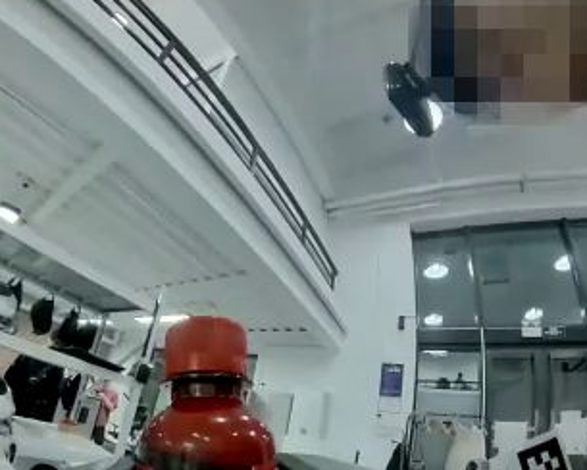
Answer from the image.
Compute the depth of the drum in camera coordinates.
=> I don't see the drum anywhere in the frame.
